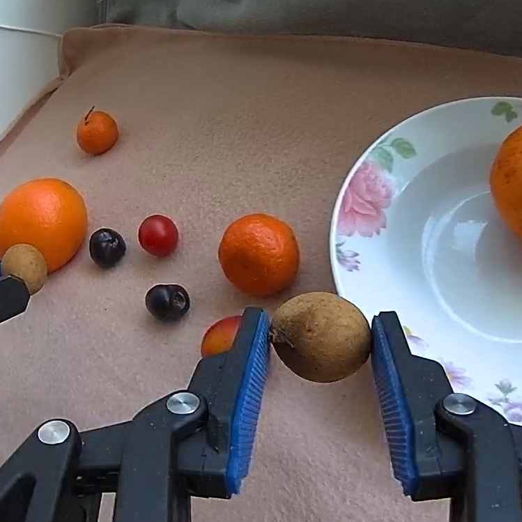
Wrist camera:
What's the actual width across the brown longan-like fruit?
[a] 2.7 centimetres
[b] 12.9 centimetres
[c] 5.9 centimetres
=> [a] 2.7 centimetres
